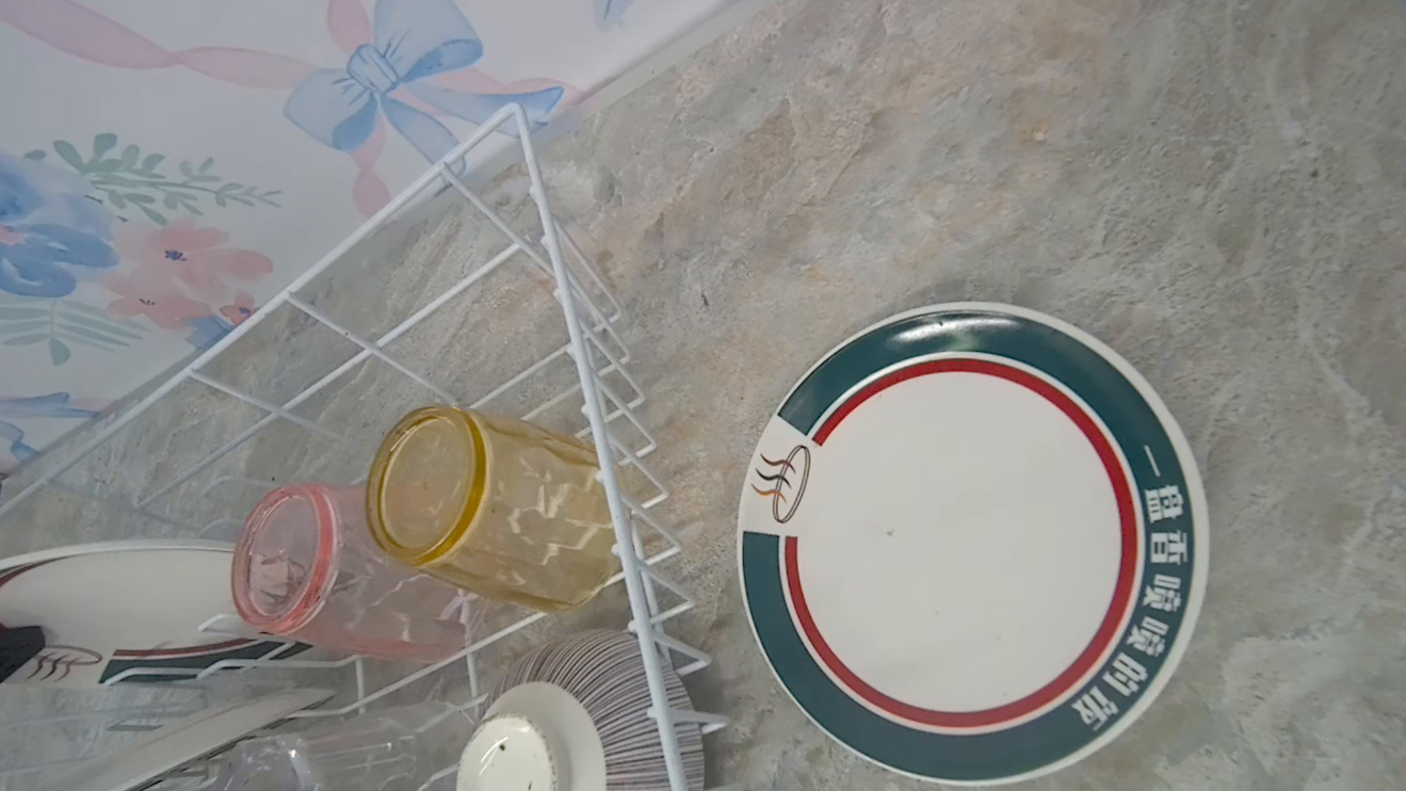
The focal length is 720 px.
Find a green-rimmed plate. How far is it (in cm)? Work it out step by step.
Position in the image: (970, 543)
Edges: (973, 304), (973, 785)
Size in pixels = 785 − 304 = 481 px
Real size ≈ 17.8 cm
Distance = focal length × real size ÷ size in pixels = 720 × 17.8 ÷ 481 = 26.6 cm
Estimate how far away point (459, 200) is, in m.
0.505
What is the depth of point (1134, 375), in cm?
26.5
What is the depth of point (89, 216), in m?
0.511
